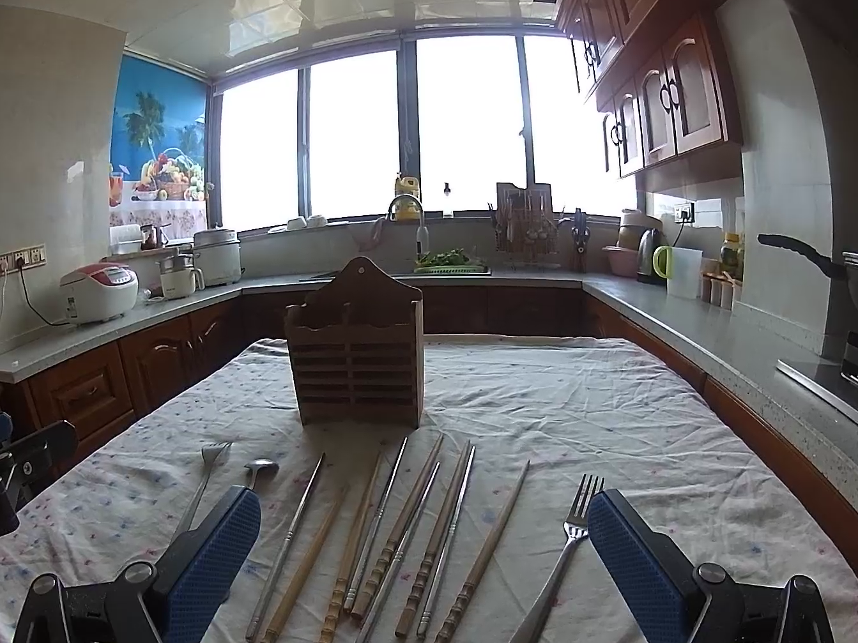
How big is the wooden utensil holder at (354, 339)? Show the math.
Real size ≈ 18.8 cm
Opposite edges: (353, 259), (354, 419)
Size in the image = √((354 - 353)² + (419 - 259)²) = 160 px
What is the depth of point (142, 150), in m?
1.461
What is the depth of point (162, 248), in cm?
162.2
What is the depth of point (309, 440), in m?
0.411
